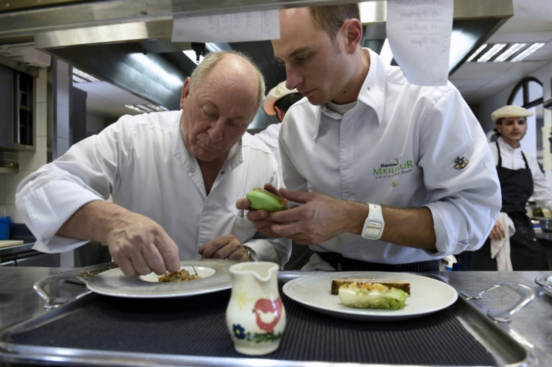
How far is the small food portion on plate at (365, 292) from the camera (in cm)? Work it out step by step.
Opposite edges: (331, 292), (408, 295)
Physical size ≈ 16.6 cm
Size in pixels = √((408 − 331)² + (295 − 292)²) = 77 px
Focal length ≈ 420 px
Depth = focal length × physical size / size in pixels = 420 × 16.6 / 77 = 90.5 cm
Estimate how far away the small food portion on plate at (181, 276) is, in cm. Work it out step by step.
Opposite edges: (157, 278), (197, 273)
Physical size ≈ 10.5 cm
Size in pixels = √((197 − 157)² + (278 − 273)²) = 40 px
Depth = focal length × physical size / size in pixels = 420 × 10.5 / 40 = 110.2 cm
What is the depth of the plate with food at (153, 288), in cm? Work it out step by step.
Opposite edges: (86, 286), (230, 275)
Physical size ≈ 34.7 cm
Size in pixels = √((230 − 86)² + (286 − 275)²) = 144 px
Depth = focal length × physical size / size in pixels = 420 × 34.7 / 144 = 101.2 cm
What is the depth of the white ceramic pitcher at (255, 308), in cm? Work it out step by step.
Opposite edges: (256, 261), (255, 355)
Physical size ≈ 14.9 cm
Size in pixels = √((256 − 255)² + (355 − 261)²) = 94 px
Depth = focal length × physical size / size in pixels = 420 × 14.9 / 94 = 66.6 cm
